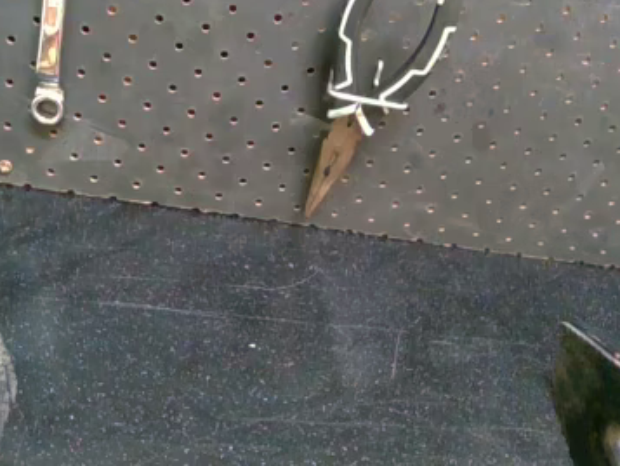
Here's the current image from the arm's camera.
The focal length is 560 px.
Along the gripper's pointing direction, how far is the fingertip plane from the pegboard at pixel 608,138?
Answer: The pegboard at pixel 608,138: 27.8 cm.
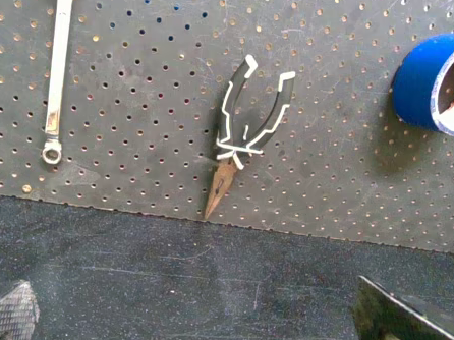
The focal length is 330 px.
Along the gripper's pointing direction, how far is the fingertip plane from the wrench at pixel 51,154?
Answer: The wrench at pixel 51,154: 22.8 cm.
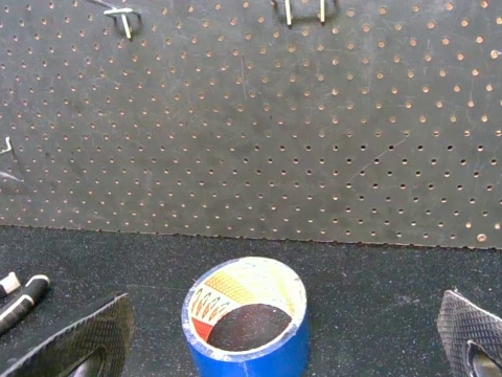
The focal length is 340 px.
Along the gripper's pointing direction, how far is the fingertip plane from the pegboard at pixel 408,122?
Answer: The pegboard at pixel 408,122: 23.2 cm.
